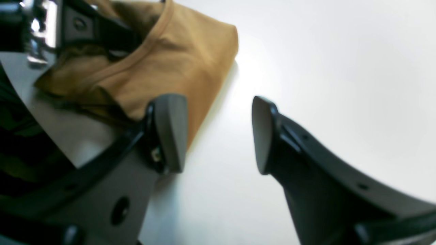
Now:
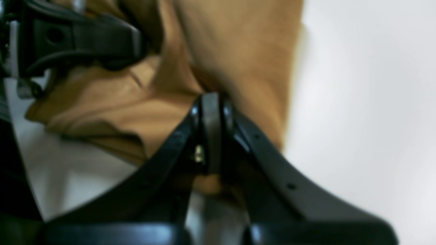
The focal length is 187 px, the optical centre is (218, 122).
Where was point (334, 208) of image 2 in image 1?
on the gripper
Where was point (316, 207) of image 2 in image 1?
on the gripper
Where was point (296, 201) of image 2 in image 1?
on the gripper
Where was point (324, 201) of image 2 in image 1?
on the gripper
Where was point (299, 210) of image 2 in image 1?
on the gripper
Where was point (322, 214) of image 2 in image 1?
on the gripper
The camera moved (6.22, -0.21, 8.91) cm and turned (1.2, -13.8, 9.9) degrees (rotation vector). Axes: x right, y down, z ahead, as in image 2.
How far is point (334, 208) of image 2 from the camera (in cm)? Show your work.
Same point in image 1: it moves with the camera, so can't triangulate
Estimated depth: about 4.9 cm
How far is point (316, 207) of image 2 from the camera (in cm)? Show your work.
Same point in image 1: it moves with the camera, so can't triangulate
Estimated depth: about 5.0 cm
